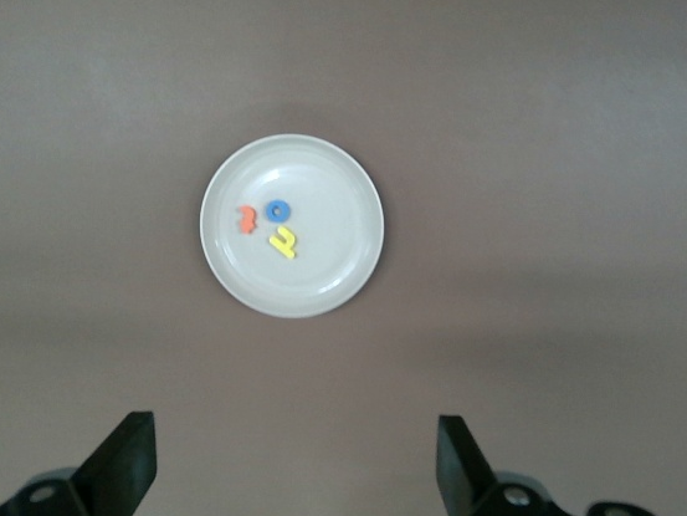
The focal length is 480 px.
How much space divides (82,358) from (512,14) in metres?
0.624

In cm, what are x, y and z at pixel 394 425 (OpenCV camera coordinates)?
(6.2, 20.4, 58.8)

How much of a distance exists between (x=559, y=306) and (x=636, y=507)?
0.496 metres

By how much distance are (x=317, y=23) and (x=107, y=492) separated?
1.611 feet

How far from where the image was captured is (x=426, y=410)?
584mm

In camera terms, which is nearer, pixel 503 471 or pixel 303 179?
pixel 303 179

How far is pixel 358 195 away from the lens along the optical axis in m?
0.523

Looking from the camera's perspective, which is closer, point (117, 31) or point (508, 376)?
point (117, 31)

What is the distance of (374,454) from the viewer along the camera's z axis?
0.595 meters

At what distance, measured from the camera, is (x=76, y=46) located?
0.504 meters

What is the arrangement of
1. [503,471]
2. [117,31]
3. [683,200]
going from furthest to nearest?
[503,471]
[683,200]
[117,31]

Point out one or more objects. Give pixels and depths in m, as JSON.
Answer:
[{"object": "beige plate", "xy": [329, 267], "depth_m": 0.544}]

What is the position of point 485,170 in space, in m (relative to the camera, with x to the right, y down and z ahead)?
(0.155, -0.096, 0.529)

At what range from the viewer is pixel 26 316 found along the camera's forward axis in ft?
1.849

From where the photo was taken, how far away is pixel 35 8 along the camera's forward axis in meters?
0.496

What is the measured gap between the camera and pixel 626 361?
0.572 meters

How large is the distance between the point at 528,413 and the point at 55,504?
576 millimetres

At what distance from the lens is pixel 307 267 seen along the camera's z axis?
1.788ft
